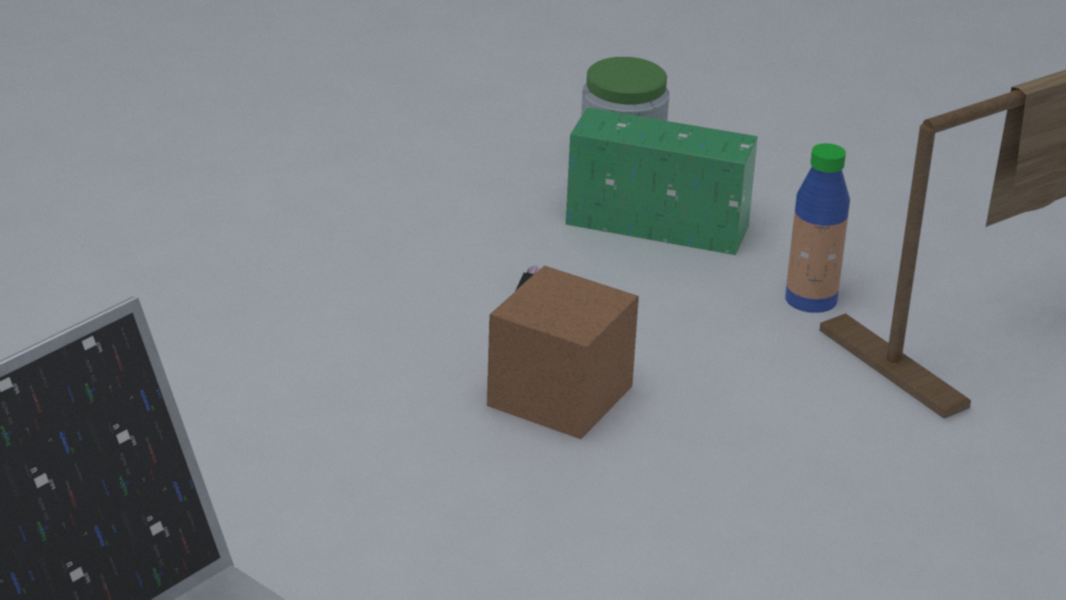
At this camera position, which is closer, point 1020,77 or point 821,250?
point 821,250

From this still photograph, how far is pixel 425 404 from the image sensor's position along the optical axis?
6.129ft

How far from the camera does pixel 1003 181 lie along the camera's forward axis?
1.923m

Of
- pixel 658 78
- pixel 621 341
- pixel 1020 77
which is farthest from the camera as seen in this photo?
pixel 1020 77

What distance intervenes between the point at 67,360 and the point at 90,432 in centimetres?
5.4

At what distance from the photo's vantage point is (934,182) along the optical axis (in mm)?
2227

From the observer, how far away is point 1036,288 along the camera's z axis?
206.1 cm

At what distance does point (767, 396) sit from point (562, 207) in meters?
0.355

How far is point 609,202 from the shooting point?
2.103 meters

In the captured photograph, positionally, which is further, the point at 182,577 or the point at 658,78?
the point at 658,78

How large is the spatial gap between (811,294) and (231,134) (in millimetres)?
633

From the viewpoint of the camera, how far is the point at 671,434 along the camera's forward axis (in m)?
1.844

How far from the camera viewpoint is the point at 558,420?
183.5 cm

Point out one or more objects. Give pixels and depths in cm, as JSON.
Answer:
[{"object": "bottle", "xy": [819, 232], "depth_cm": 196.8}]

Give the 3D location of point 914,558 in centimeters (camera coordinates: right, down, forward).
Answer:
(29.3, 19.9, 171.6)

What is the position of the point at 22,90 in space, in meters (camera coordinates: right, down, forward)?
(-0.531, -0.218, 2.326)

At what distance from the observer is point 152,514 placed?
161.4 cm

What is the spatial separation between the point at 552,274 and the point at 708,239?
26.5 centimetres
